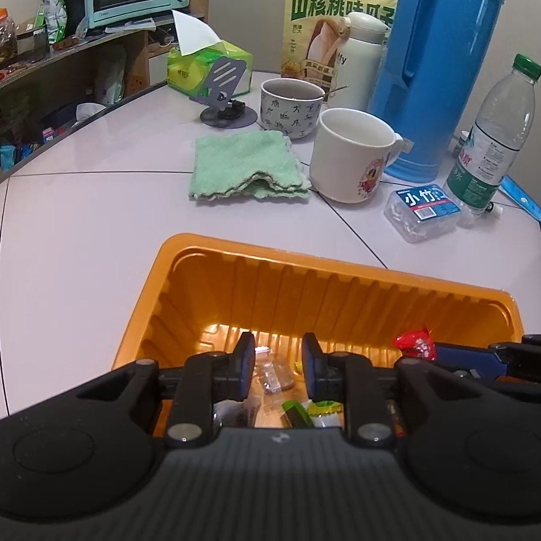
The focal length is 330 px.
<question>From this vantage point, how far off is the blue thermos seen at 437,82, in inches? Number only.</question>
<answer>12.0</answer>
<question>Which of these two is further from the camera: the green cloth seen at 246,164, the orange plastic tray seen at 333,264?</question>
<answer>green cloth</answer>
<question>What width must the gripper clear to close on the green cloth seen at 246,164, in inches? Number only.</question>
<answer>4.7</answer>
<question>Which of the two, the white cartoon mug seen at 354,156 or the patterned bowl seen at 291,108, is further from the camera?</question>
<answer>patterned bowl</answer>
